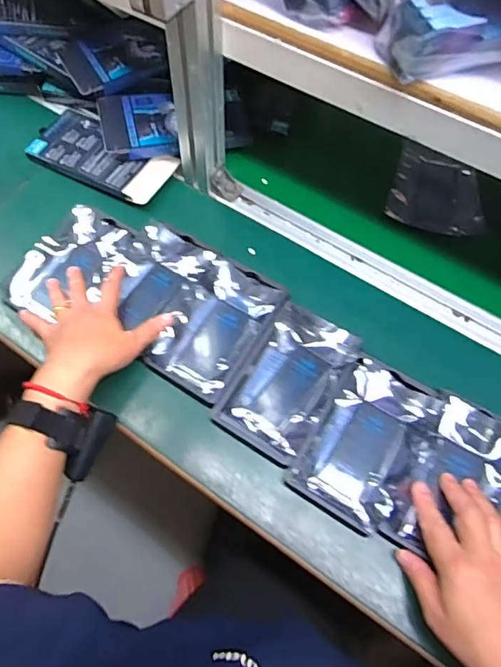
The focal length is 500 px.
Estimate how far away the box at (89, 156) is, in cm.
66.0
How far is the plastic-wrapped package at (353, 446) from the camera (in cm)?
49.6
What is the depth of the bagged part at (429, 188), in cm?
64.3
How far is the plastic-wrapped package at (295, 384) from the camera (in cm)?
52.1
